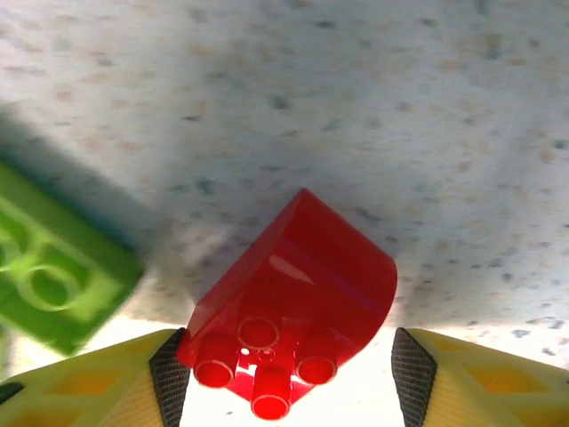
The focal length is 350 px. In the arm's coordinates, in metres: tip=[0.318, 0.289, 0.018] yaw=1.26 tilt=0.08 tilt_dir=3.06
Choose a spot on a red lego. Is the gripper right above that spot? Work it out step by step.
Red lego: at (305, 298)
Going straight down, the gripper lands at: (291, 346)
Offset right in the image ≈ 0.003 m
Offset up in the image ≈ 0.023 m
Image right, in the arm's axes = (cos(yaw), sin(yaw)) = (cos(1.26), sin(1.26)) = (0.306, 0.952)
Image up, in the arm's axes = (-sin(yaw), cos(yaw)) = (-0.952, 0.306)
Move = offset right × image right + offset up × image up = 0.003 × (0.306, 0.952) + 0.023 × (-0.952, 0.306) = (-0.021, 0.010) m
New position = tip + move = (0.318, 0.289) + (-0.021, 0.010) = (0.297, 0.299) m
Distance to move = √((-0.021)² + 0.010²) = 0.023 m
Lined up (within 0.02 m)? 0.023 ≥ 0.02, so no
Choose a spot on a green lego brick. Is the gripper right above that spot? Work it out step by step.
Green lego brick: at (66, 276)
Going straight down, the gripper lands at: (291, 346)
Offset right in the image ≈ -0.054 m
Offset up in the image ≈ 0.024 m
Image right, in the arm's axes = (cos(yaw), sin(yaw)) = (cos(1.26), sin(1.26)) = (0.306, 0.952)
Image up, in the arm's axes = (-sin(yaw), cos(yaw)) = (-0.952, 0.306)
Move = offset right × image right + offset up × image up = -0.054 × (0.306, 0.952) + 0.024 × (-0.952, 0.306) = (-0.039, -0.044) m
New position = tip + move = (0.318, 0.289) + (-0.039, -0.044) = (0.279, 0.245) m
Distance to move = √((-0.039)² + (-0.044)²) = 0.059 m
Lined up (within 0.02 m)? 0.059 ≥ 0.02, so no
